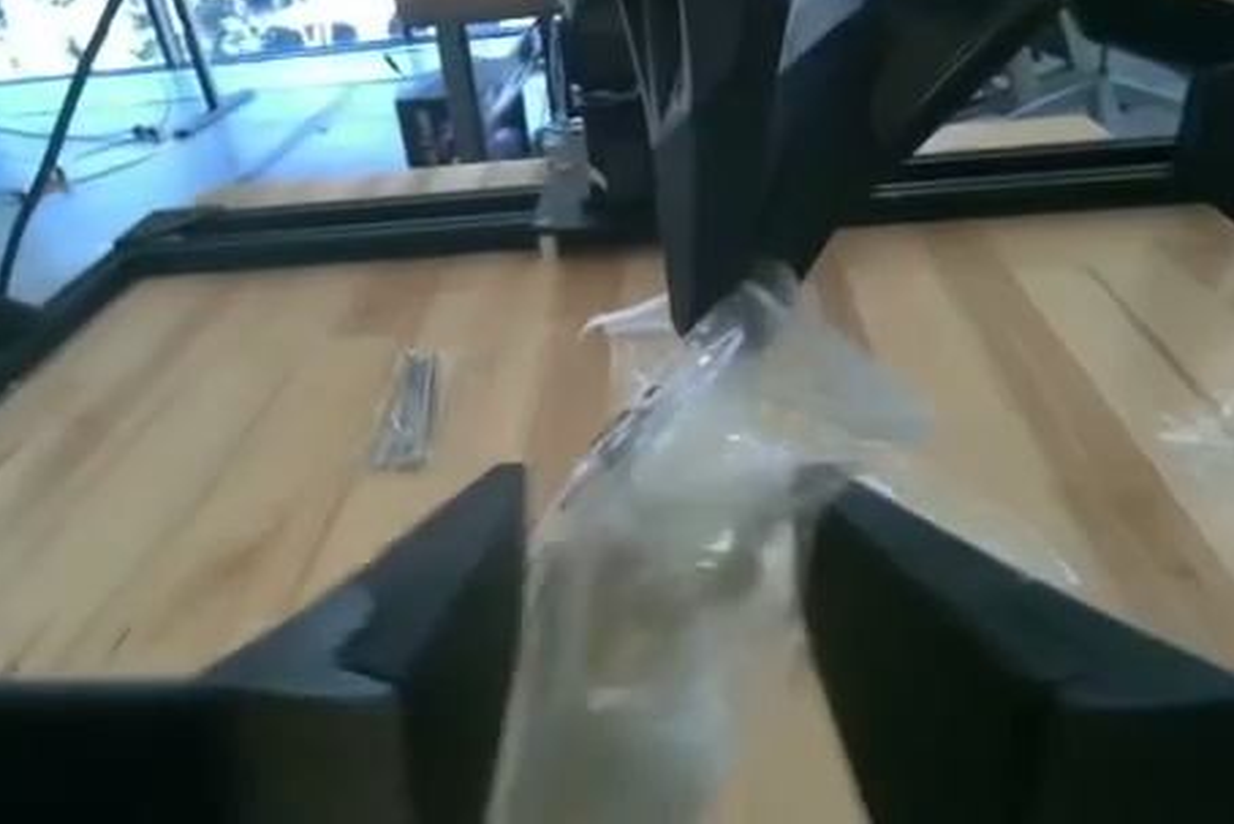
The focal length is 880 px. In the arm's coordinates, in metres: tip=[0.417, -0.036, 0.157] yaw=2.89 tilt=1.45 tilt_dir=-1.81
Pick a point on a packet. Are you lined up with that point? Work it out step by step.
Packet: at (710, 512)
Spot straight below the gripper: (674, 496)
Offset right in the image ≈ 0.004 m
Offset up in the image ≈ -0.007 m
Image right, in the arm's axes = (cos(yaw), sin(yaw)) = (cos(2.89), sin(2.89)) = (-0.969, 0.249)
Image up, in the arm's axes = (-sin(yaw), cos(yaw)) = (-0.249, -0.969)
Move = offset right × image right + offset up × image up = 0.004 × (-0.969, 0.249) + (-0.007) × (-0.249, -0.969) = (-0.002, 0.008) m
Target = tip + move = (0.417, -0.036) + (-0.002, 0.008) = (0.415, -0.028) m
Distance to move = √((-0.002)² + 0.008²) = 0.008 m
Lined up (within 0.02 m)? 0.008 < 0.02, so yes
